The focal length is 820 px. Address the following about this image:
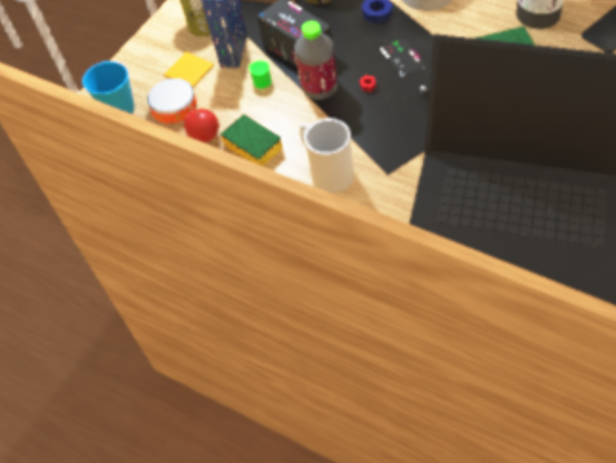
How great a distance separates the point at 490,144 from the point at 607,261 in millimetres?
269

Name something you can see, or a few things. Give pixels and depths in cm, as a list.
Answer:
- mug (333, 165): 131.4 cm
- bottle (316, 62): 141.8 cm
- tile (190, 69): 156.6 cm

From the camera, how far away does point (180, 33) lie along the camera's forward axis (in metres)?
1.63

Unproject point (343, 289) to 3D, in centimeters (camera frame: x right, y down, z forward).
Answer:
(5.5, 8.9, 126.3)

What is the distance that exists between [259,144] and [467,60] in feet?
1.26

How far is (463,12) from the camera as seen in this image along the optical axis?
5.201ft

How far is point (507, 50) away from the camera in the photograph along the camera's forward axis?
1.25 m

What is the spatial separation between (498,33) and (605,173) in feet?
1.16

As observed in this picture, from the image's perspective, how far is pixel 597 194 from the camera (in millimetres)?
1300

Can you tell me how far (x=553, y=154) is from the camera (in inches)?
51.83

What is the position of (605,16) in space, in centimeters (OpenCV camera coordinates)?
(57.6, -41.7, 152.7)

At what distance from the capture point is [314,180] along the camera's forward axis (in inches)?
54.00

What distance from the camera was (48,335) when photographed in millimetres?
2389

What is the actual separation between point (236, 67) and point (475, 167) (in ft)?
1.67

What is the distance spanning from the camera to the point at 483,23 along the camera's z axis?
1562mm
